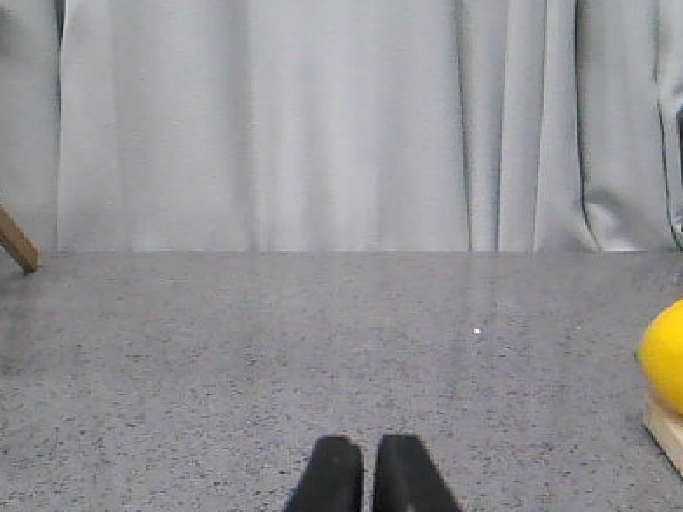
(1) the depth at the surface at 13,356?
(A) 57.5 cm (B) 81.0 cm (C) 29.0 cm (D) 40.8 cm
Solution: (A)
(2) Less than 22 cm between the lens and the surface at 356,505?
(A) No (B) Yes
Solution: (B)
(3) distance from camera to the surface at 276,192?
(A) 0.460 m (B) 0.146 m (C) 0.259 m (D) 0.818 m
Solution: (D)
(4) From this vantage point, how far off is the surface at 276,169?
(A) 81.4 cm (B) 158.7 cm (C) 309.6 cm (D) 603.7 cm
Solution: (A)
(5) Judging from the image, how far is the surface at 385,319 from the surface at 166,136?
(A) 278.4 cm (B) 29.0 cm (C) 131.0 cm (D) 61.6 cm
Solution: (B)
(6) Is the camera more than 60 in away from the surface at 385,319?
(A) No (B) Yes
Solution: (A)
